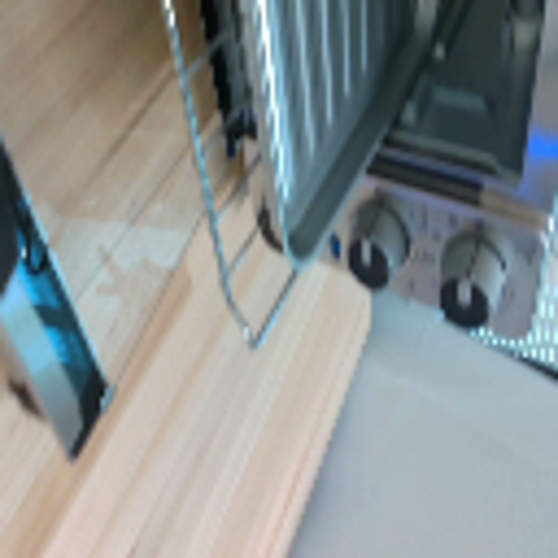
The distance between the lens and the spot at (80, 472) is 32.3 cm.
Comparing how far the spot at (520, 525) and the spot at (215, 503) are from the camera, the farther is the spot at (520, 525).
The picture puts the spot at (307, 377) at a depth of 61.7 cm.
The distance separating the spot at (520, 525) and the spot at (76, 477) is roughly 58.4 cm.
A string stretched from the spot at (80, 472) to the spot at (215, 503) would measure 18.2 cm.
